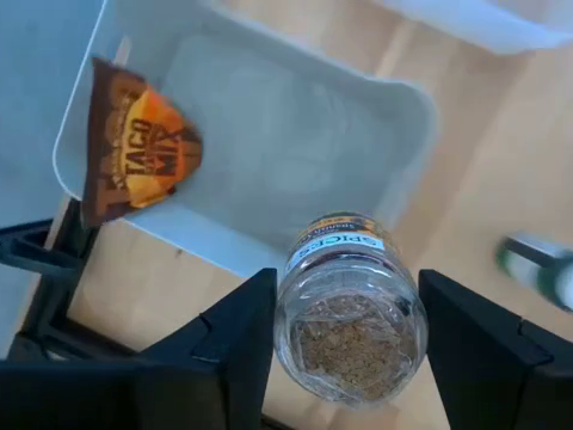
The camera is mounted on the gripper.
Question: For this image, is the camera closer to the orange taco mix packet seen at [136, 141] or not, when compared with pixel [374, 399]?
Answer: no

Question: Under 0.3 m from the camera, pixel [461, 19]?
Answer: yes

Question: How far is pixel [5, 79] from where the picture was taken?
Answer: approx. 1.18 m

